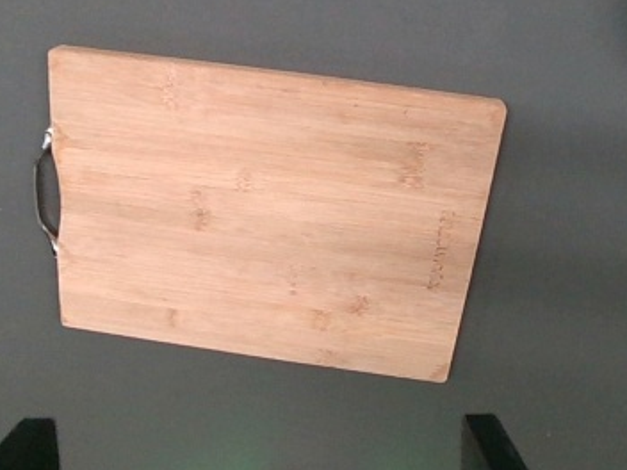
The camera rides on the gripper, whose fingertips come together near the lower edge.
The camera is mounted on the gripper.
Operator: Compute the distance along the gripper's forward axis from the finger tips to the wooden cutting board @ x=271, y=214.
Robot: 367 mm
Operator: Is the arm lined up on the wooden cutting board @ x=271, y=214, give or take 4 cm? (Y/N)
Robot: Y
